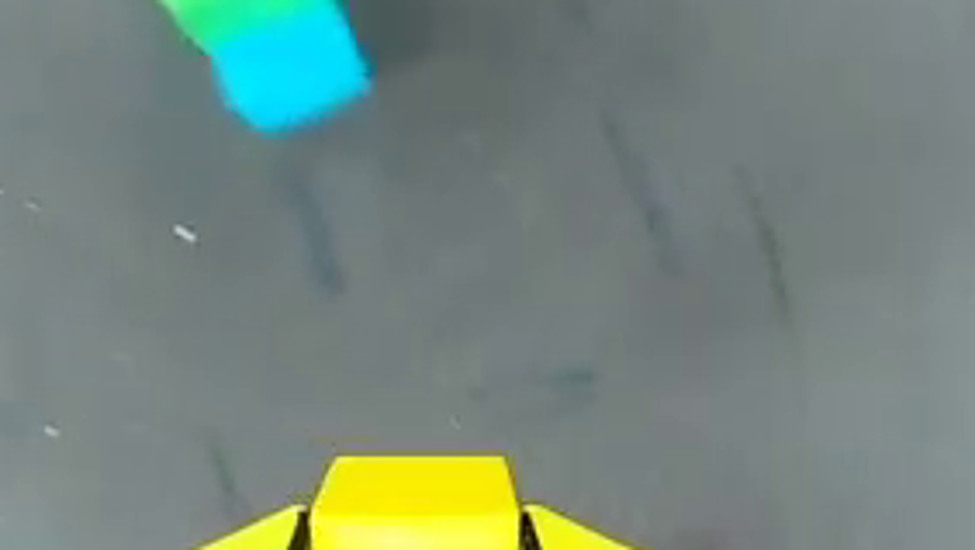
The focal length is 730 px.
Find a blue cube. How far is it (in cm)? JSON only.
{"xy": [292, 70], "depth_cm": 15.5}
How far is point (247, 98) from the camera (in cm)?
15.8
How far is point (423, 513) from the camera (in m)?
0.099
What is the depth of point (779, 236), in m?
0.191
